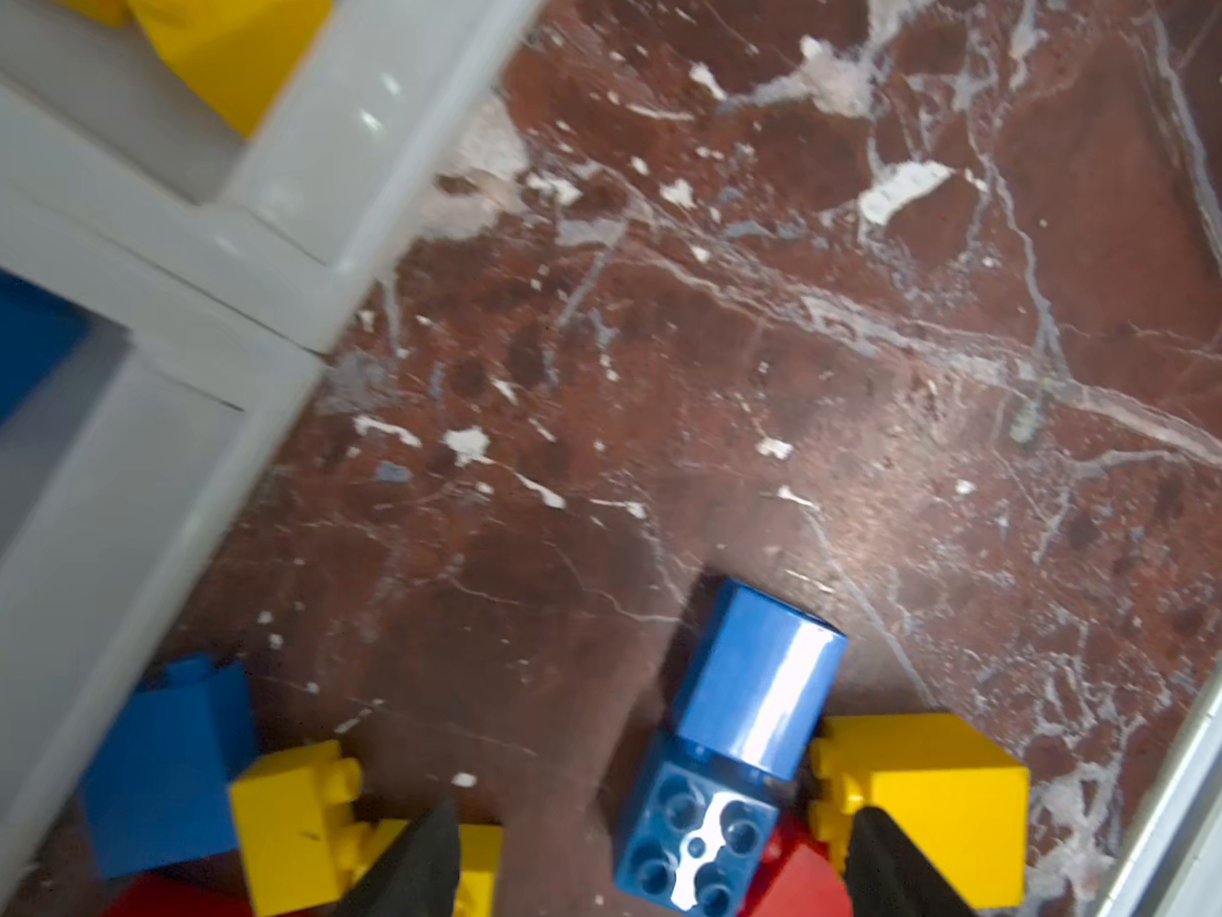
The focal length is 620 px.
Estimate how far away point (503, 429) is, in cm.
16.2
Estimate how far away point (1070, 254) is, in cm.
17.4
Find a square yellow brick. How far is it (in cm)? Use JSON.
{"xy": [482, 839], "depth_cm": 16.1}
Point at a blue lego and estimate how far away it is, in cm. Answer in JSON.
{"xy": [181, 742], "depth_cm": 14.2}
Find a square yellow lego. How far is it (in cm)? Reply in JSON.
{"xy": [917, 765], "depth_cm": 14.7}
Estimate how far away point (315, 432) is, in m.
0.16
